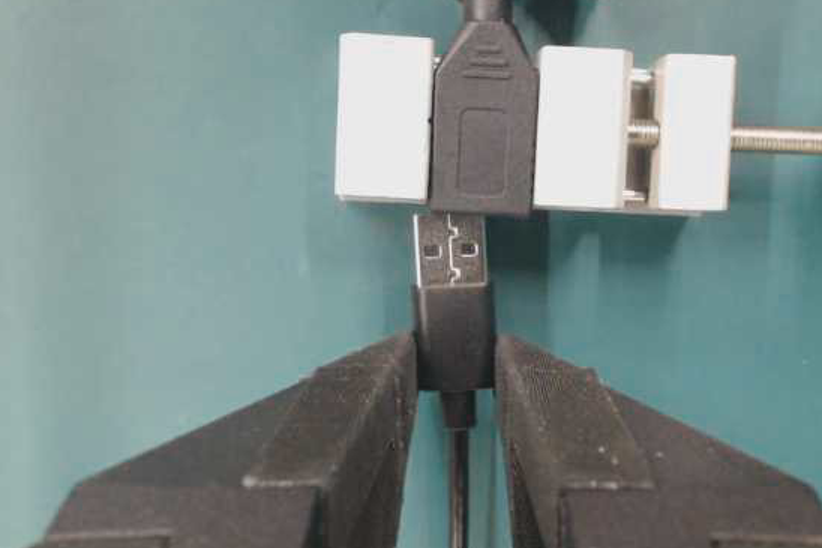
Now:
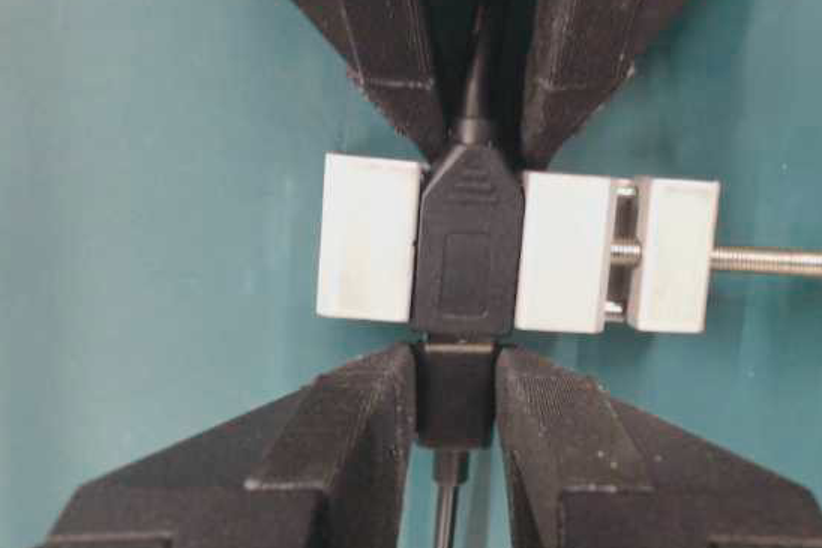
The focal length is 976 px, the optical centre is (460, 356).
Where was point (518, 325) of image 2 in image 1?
[537, 204]
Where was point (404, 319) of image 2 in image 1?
[422, 199]
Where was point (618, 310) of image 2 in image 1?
[640, 198]
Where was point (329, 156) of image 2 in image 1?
[343, 36]
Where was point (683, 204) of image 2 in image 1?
[700, 79]
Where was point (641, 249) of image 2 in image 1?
[659, 129]
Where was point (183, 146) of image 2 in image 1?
[198, 38]
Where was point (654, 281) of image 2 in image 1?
[674, 160]
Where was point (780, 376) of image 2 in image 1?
[805, 262]
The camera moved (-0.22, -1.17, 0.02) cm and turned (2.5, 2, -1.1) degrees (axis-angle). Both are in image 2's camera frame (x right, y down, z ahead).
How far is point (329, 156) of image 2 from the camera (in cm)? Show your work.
Match in image 1: (343, 36)
Lens distortion: small
Without the rotation = (343, 36) rotated by (-2.5, -2, 1.1) degrees = (316, 79)
Disparity in y = 79 - 156 = -77 px
Pixels from centre = 79 - 356 = -277 px
Depth = (focal length * move down - pixels from centre * move ahead) / disparity = (976 * (-1.17) - (-277) * 0.02) / (-77) = (-1141.92 - (-5.54)) / (-77) = -1136.38 / (-77) = 14.8 cm
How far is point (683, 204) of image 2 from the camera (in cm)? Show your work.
Match in image 1: (700, 79)
Lens distortion: small
Without the rotation = (700, 79) rotated by (-2.5, -2, 1.1) degrees = (666, 131)
Disparity in y = 131 - 204 = -73 px
Pixels from centre = 131 - 356 = -225 px
Depth = (focal length * move down - pixels from centre * move ahead) / disparity = (976 * (-1.17) - (-225) * 0.02) / (-73) = (-1141.92 - (-4.5)) / (-73) = -1137.42 / (-73) = 15.6 cm
